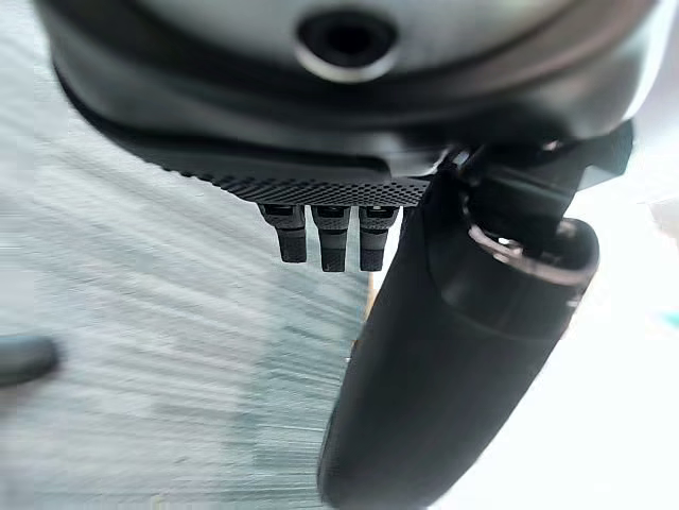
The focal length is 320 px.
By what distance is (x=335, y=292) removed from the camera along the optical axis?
0.854m

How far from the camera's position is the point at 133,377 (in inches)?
20.51

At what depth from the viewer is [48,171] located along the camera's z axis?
0.495 m

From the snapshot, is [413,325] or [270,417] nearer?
[413,325]

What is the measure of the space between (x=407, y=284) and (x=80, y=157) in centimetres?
67.9

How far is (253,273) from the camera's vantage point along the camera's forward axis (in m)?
0.701

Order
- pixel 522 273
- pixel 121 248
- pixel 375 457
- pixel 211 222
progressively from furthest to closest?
pixel 211 222 > pixel 121 248 > pixel 375 457 > pixel 522 273

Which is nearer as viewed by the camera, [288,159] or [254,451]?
[288,159]

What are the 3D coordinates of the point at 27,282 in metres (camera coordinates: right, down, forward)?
(-0.470, 0.021, 0.456)

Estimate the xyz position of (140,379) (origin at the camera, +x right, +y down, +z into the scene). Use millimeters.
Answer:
(-352, 184, 527)

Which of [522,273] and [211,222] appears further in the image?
[211,222]

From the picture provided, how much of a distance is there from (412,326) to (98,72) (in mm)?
65

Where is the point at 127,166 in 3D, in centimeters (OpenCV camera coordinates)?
(-40.3, -17.9, 57.1)

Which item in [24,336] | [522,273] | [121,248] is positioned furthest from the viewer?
[121,248]

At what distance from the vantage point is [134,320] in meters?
0.536

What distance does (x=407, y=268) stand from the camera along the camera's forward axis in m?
0.064

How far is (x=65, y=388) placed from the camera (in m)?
0.463

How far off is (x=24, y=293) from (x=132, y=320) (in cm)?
13.8

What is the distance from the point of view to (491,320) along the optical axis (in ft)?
0.188

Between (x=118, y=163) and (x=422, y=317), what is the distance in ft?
2.247

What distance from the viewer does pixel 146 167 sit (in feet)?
1.943

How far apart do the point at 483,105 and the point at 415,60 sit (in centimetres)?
1.3

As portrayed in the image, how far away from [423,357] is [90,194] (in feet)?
2.160
